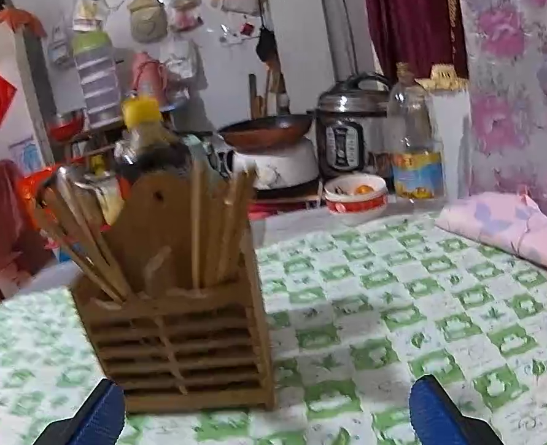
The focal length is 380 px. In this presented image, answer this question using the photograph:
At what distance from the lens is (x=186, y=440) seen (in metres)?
0.261

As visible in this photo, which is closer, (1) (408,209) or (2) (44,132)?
(1) (408,209)

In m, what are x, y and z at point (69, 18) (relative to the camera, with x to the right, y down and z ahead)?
(-1.397, -1.499, 2.103)

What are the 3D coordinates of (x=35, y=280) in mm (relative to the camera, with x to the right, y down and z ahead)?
(-574, 121, 776)

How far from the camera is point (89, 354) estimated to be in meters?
0.404

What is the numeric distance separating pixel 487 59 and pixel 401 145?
24.7cm

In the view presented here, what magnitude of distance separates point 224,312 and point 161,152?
153 mm

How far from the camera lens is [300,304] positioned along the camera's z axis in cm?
44.3

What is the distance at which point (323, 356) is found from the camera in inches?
13.36

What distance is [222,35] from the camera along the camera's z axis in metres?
2.236

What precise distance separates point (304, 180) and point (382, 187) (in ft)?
0.898

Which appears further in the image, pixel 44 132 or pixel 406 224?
pixel 44 132

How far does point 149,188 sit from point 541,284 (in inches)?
17.55

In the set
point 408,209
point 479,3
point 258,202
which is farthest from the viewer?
point 258,202

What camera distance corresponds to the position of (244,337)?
0.271m

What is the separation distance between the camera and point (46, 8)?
206.0 cm

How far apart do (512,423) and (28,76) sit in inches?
109.82

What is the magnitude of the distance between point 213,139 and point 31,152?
183.5cm

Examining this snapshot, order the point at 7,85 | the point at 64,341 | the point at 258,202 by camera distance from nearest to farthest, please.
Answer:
the point at 64,341
the point at 258,202
the point at 7,85

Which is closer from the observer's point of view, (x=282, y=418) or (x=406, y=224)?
(x=282, y=418)

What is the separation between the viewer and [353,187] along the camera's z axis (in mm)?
744

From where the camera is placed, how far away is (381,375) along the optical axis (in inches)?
11.65

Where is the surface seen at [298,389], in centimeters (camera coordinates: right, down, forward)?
(2.2, 14.3, 30.1)
